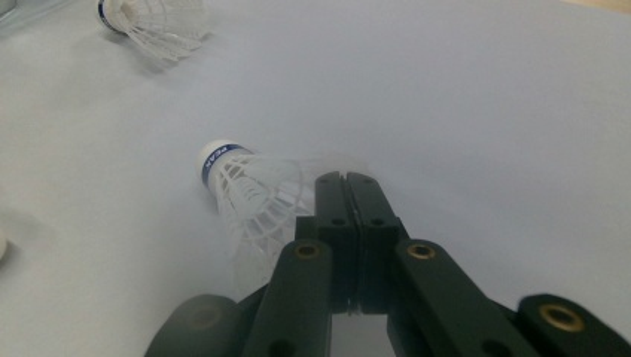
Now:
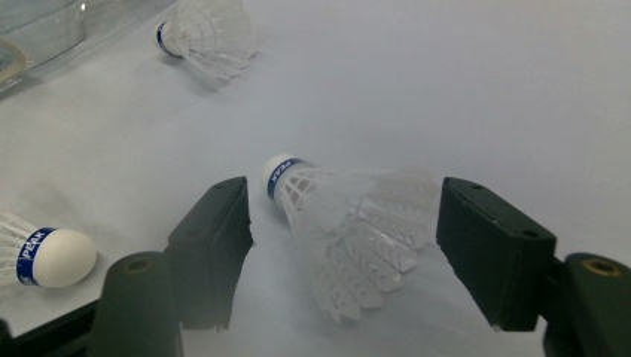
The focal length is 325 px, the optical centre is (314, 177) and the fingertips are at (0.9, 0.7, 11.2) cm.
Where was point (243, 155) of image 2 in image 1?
[185, 141]
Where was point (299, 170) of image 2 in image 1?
[236, 156]
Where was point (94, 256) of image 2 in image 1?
[4, 246]
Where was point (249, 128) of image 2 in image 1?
[194, 113]
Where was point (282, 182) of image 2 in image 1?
[216, 168]
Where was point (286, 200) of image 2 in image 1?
[218, 187]
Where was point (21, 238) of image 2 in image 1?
out of view
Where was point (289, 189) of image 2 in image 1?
[222, 176]
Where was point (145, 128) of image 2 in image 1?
[79, 108]
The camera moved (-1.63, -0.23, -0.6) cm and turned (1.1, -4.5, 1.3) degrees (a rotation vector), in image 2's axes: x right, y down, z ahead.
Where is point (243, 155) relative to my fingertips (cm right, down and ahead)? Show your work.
In image 1: (185, 141)
Lens distortion: small
Corrected for the turn = (185, 141) rotated by (-1.1, 4.5, -1.3) degrees = (213, 151)
Parallax in x = 213 - 243 = -30 px
Pixels from centre = 213 - 314 = -101 px
Depth = (focal length × move right - pixels from centre × move ahead) / parallax = (325 × (-1.63) - (-101) × (-0.6)) / (-30) = (-529.75 - 60.6) / (-30) = -590.35 / (-30) = 19.7 cm
Right of the camera = (x - centre x) × depth / focal length = (243 - 314) × 19.7 / 325 = -4.3 cm
Down from the camera = (y - centre y) × depth / focal length = (155 - 177) × 19.7 / 325 = -1.3 cm
From the fingertips = (right, down, depth) - fingertips = (-4.3, -1.3, 19.7) - (0.9, 0.7, 11.2) = (-5.2, -2.0, 8.5) cm
Would closing now pinch that exact spot? no
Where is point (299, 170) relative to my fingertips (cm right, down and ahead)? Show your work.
In image 1: (236, 156)
Lens distortion: small
Corrected for the turn = (236, 156) rotated by (-1.1, 4.5, -1.3) degrees = (262, 164)
Parallax in x = 262 - 299 = -37 px
Pixels from centre = 262 - 314 = -52 px
Depth = (focal length × move right - pixels from centre × move ahead) / parallax = (325 × (-1.63) - (-52) × (-0.6)) / (-37) = (-529.75 - 31.2) / (-37) = -560.95 / (-37) = 15.2 cm
Right of the camera = (x - centre x) × depth / focal length = (299 - 314) × 15.2 / 325 = -0.7 cm
Down from the camera = (y - centre y) × depth / focal length = (170 - 177) × 15.2 / 325 = -0.3 cm
From the fingertips = (right, down, depth) - fingertips = (-0.7, -0.3, 15.2) - (0.9, 0.7, 11.2) = (-1.6, -1.0, 4.0) cm
Would closing now pinch that exact spot? no
